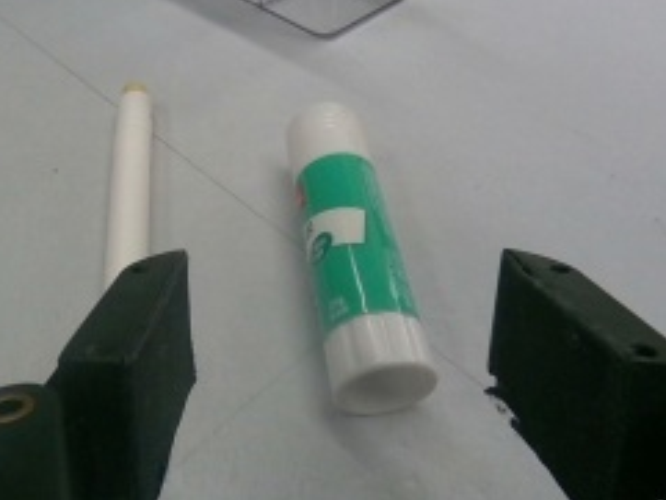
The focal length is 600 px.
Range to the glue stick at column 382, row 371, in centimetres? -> roughly 13.5 cm
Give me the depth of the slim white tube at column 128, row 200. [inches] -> roughly 7.4 in
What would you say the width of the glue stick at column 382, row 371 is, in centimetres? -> roughly 2.3 cm
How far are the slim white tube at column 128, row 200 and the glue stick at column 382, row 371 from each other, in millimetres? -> roughly 100 mm
